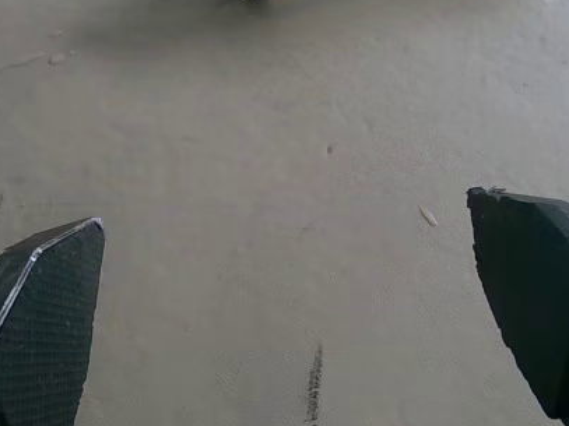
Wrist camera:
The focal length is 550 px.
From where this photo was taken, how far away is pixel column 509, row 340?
Somewhere near 8.9 centimeters.
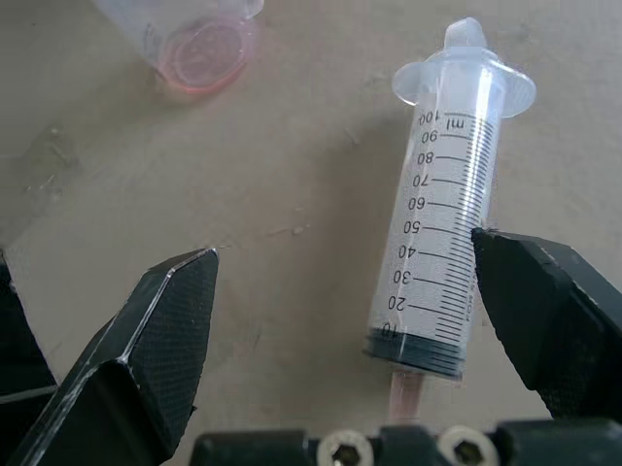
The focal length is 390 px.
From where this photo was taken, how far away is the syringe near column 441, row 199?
Somewhere near 13.1 centimeters.
